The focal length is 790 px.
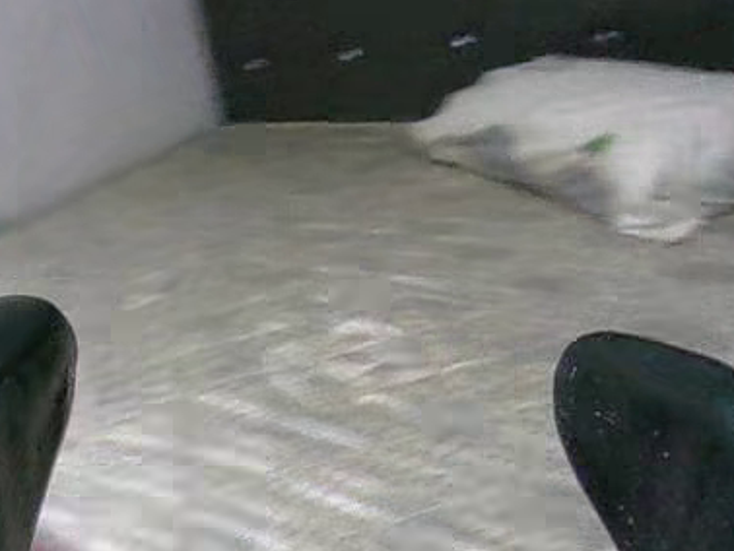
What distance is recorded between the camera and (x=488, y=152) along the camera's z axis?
133.8 centimetres

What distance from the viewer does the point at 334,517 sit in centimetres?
66.2

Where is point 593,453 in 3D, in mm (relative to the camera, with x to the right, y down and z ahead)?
(26, 21, 96)

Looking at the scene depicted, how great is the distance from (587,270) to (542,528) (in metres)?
0.458

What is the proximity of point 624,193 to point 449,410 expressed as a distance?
0.469 m

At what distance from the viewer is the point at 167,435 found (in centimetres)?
78.4

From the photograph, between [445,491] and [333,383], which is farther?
[333,383]

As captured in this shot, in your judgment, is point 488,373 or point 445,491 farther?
point 488,373

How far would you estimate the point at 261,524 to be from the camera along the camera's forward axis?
65.9 centimetres

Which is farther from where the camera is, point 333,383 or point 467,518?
point 333,383

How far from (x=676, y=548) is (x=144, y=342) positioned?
3.103 ft

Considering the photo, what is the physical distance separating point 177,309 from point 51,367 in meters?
0.979

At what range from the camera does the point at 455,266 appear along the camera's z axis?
3.513 ft

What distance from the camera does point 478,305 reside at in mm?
971

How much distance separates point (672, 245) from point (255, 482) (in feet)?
2.092

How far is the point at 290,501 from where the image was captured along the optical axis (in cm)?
68.3

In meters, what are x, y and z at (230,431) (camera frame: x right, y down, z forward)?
(-0.138, 0.158, 0.783)

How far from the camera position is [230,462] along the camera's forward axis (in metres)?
0.737

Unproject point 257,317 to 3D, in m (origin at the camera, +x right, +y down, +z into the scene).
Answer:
(-0.141, 0.054, 1.001)

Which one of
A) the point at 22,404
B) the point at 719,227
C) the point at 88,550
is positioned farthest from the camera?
the point at 719,227

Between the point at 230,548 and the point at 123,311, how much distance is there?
0.512 metres

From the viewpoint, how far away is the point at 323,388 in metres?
0.840

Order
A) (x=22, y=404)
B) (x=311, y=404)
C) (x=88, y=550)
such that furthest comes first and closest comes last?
(x=311, y=404) → (x=88, y=550) → (x=22, y=404)
